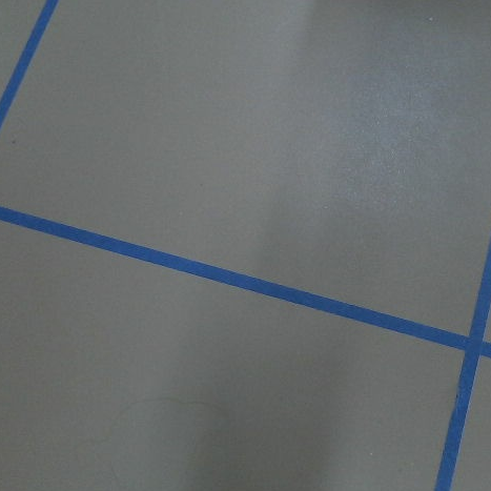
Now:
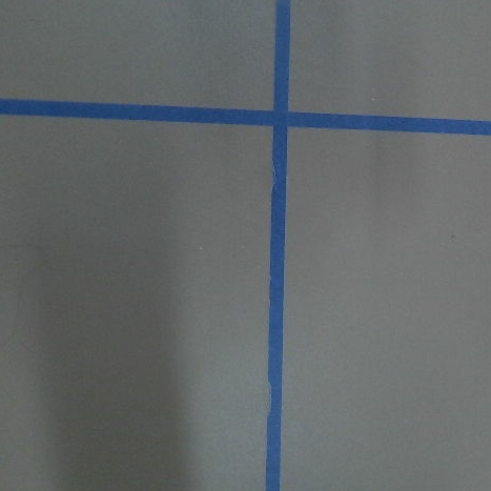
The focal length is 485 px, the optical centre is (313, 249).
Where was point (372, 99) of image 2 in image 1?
out of view
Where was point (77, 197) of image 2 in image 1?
[271, 373]
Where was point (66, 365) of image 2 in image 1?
out of view
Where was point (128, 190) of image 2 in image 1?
[318, 379]
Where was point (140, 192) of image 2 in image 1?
[328, 384]
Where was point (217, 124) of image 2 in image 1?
[413, 337]
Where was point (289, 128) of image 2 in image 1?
[481, 357]
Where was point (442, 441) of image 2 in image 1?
out of view
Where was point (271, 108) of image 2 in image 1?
[467, 334]
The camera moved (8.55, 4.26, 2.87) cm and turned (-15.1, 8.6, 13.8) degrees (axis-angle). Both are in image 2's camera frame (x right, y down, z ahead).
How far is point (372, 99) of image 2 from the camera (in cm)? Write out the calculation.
Match in image 1: out of view, so can't triangulate
Depth by eye ≈ 33.9 cm
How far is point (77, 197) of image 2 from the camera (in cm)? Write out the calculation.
Match in image 1: (271, 373)
Lens distortion: small
With the camera's turn undone = (271, 373) rotated by (15.1, -8.6, -13.8) degrees = (215, 260)
Disparity in x = 215 − 77 = 138 px
Pixels from centre = 215 − 313 = -98 px
Depth = (focal length × move right − pixels from centre × move ahead) / disparity = (485 × 8.55 − (-98) × 2.87) / 138 = (4146.75 − (-281.26)) / 138 = 4428.01 / 138 = 32.1 cm
